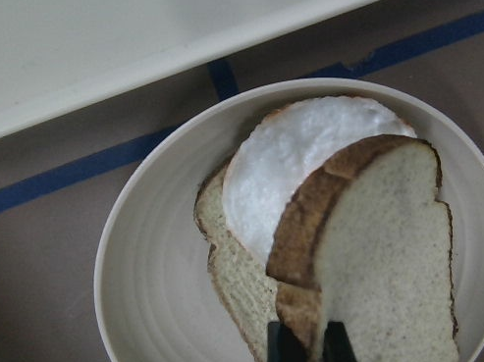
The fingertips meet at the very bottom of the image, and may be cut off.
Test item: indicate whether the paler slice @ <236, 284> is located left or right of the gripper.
left
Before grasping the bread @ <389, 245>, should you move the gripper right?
yep
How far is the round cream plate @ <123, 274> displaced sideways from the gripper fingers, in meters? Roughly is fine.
left: 0.08
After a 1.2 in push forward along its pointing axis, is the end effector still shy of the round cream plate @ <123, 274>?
yep
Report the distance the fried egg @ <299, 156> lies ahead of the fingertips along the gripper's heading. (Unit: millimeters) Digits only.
42
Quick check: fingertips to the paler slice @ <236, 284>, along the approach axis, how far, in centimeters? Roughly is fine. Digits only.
6
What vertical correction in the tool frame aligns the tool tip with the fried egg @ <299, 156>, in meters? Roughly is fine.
up: 0.07
